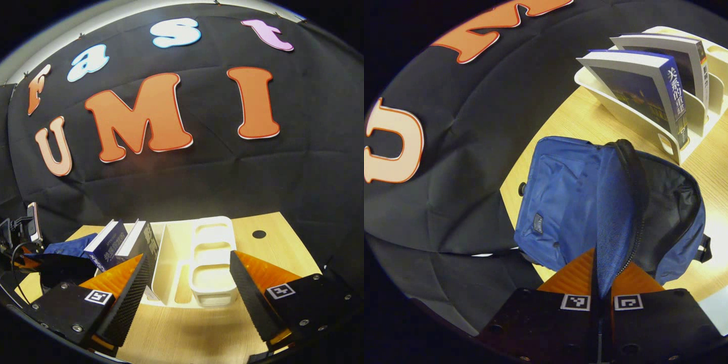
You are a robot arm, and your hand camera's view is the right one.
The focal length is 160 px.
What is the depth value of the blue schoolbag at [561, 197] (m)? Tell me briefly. Seen from the camera, the blue schoolbag at [561, 197] lies at a depth of 0.381 m.
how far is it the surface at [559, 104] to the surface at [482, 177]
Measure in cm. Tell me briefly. The distance from the surface at [559, 104] to the surface at [482, 177] is 43.9 cm.
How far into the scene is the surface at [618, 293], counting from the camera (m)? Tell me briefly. Looking through the camera, the surface at [618, 293] is about 0.064 m away.
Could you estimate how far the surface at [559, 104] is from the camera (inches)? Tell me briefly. The distance between the lens and the surface at [559, 104] is 21.9 in.
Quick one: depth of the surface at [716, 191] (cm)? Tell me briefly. The depth of the surface at [716, 191] is 17.3 cm.
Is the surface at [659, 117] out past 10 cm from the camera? yep
